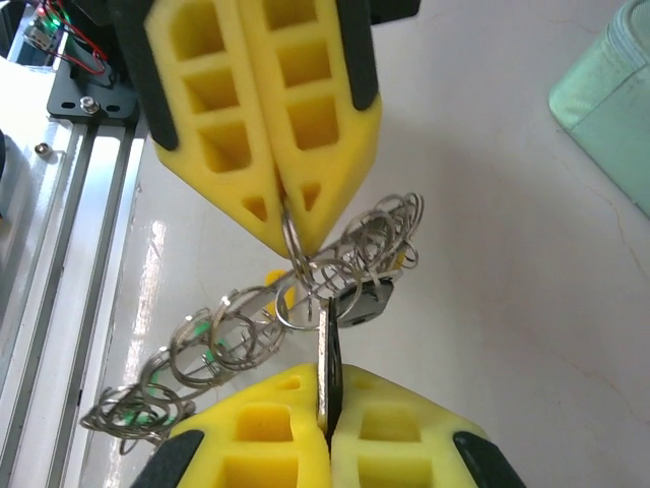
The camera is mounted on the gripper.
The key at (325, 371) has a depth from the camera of 7.5 cm.
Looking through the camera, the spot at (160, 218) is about 30.4 cm away.
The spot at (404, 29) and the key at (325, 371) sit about 41.4 cm from each other.
